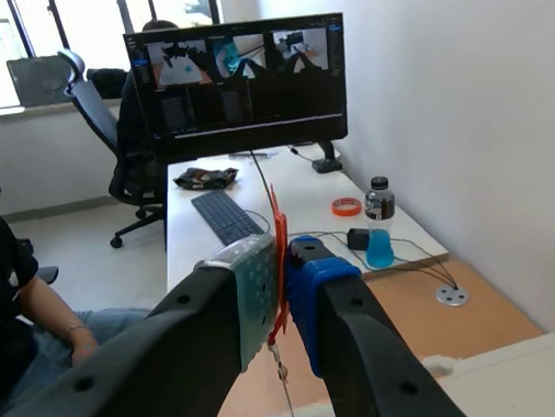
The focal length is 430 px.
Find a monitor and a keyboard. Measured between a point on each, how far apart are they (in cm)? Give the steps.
Monitor: at (226, 88), depth ≈ 125.2 cm
Keyboard: at (228, 222), depth ≈ 128.8 cm
Difference in the image plane ≈ 39.0 cm
Depth difference = 128.8 − 125.2 = 3.6 cm
Distance = √(difference in the image plane² + depth difference²) = √(39.0² + 3.6²) = 39.2 cm
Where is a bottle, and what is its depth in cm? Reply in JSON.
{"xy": [380, 203], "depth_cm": 97.1}
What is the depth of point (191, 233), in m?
1.274
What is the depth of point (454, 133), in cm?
100.6
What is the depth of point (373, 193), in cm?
97.3
